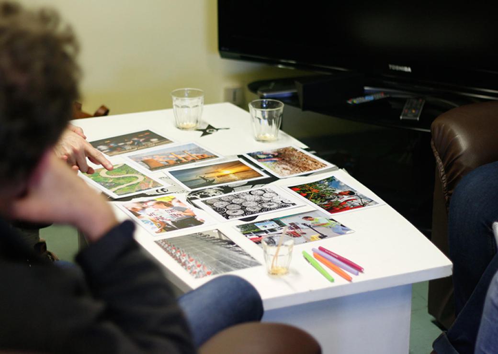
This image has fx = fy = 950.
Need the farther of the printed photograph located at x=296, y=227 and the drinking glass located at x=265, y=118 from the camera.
The drinking glass.
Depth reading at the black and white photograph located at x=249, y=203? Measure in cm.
About 199 cm.
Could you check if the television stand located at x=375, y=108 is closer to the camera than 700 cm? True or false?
True.
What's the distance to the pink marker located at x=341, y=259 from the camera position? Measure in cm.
About 176 cm.
